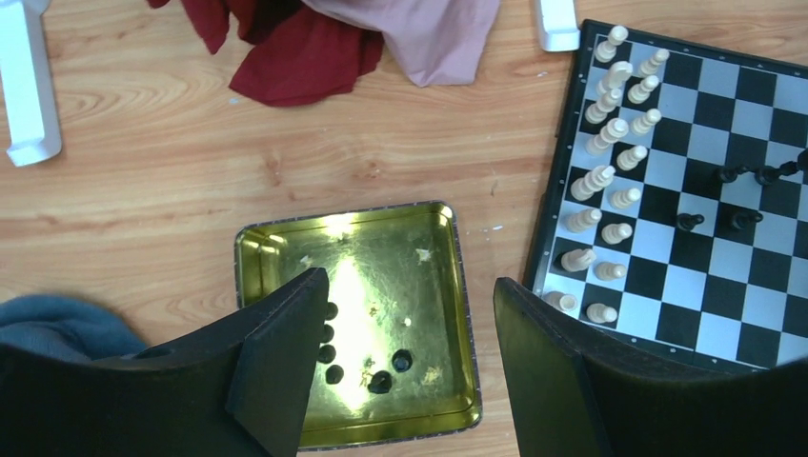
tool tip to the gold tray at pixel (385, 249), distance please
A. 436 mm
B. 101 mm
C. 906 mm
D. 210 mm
D
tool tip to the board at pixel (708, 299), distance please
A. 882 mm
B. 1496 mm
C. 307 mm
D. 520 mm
C
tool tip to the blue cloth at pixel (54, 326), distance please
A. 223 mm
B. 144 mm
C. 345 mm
C
